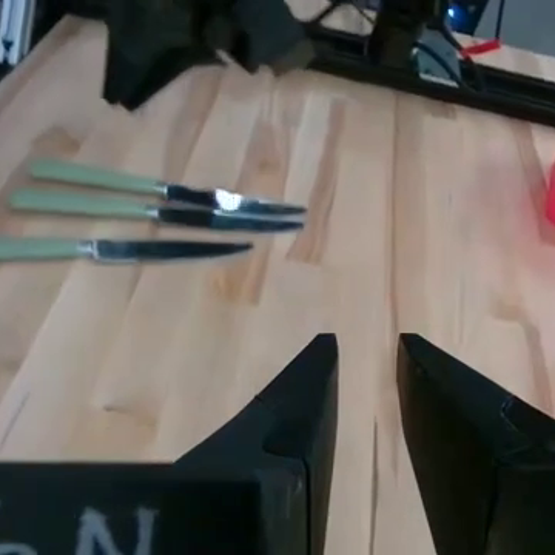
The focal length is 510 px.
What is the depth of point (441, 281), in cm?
41.3
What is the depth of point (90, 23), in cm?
54.3
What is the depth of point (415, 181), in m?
0.486
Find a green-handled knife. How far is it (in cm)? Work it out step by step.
Position in the image: (30, 199)
Opposite edges: (11, 197), (301, 227)
Size in the image = sqrt((301 - 11)^2 + (227 - 197)^2) = 292 px
Physical size ≈ 22.0 cm
Distance = focal length * physical size / size in the image = 510 * 22.0 / 292 = 38.4 cm
